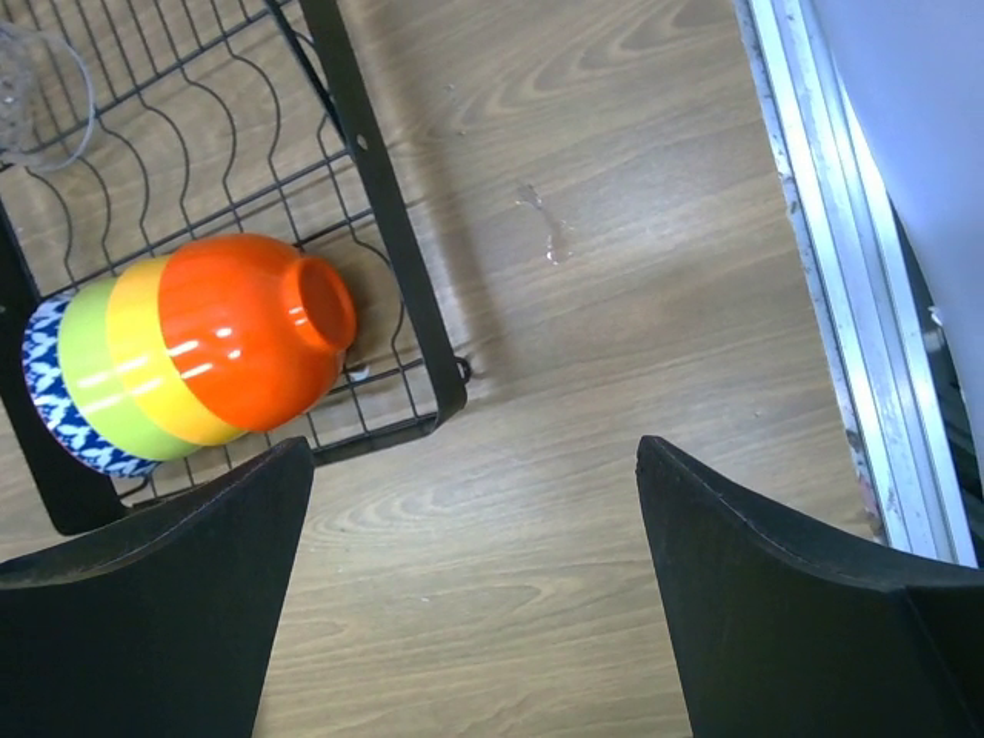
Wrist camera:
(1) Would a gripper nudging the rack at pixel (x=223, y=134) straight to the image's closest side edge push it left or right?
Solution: left
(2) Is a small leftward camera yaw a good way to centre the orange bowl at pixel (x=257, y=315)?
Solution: yes
